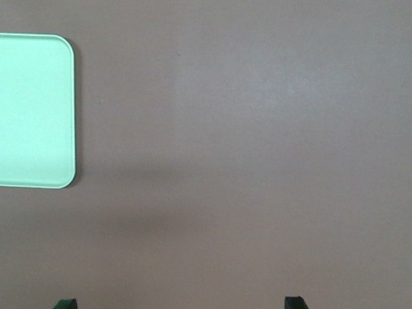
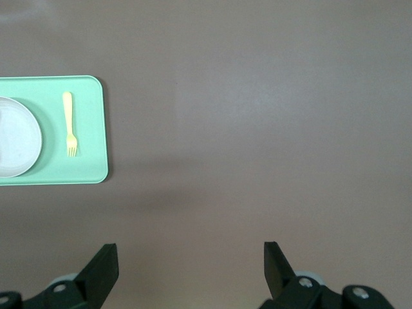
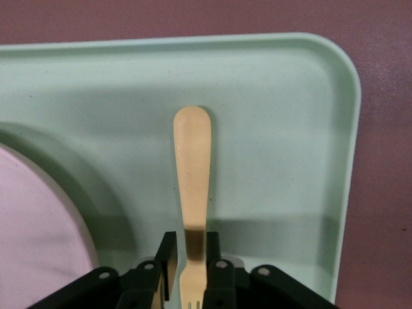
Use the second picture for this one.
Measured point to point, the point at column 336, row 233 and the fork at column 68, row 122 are 0.74 m apart.
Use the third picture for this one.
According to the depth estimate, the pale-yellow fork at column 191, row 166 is 0.14 m from the camera.
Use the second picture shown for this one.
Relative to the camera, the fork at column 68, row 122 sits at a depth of 0.61 m.
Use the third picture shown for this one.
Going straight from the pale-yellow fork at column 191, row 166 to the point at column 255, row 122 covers 0.05 m.
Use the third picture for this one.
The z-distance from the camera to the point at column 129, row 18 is 0.14 m.
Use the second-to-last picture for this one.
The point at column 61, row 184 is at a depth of 0.63 m.
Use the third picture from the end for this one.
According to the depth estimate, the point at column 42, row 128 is 0.62 m from the camera.
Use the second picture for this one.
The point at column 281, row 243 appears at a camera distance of 0.65 m.
